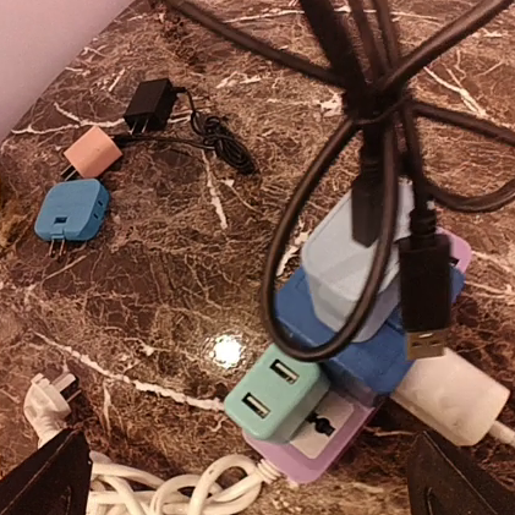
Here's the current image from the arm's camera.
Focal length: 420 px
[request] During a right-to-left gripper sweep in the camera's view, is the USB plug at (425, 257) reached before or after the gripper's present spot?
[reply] Before
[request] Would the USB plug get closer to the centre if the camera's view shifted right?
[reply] Yes
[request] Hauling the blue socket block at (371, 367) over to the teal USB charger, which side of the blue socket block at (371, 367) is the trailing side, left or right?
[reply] Right
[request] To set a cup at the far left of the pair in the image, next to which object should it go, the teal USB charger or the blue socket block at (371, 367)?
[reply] The teal USB charger
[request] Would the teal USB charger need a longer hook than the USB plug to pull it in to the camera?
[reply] Yes
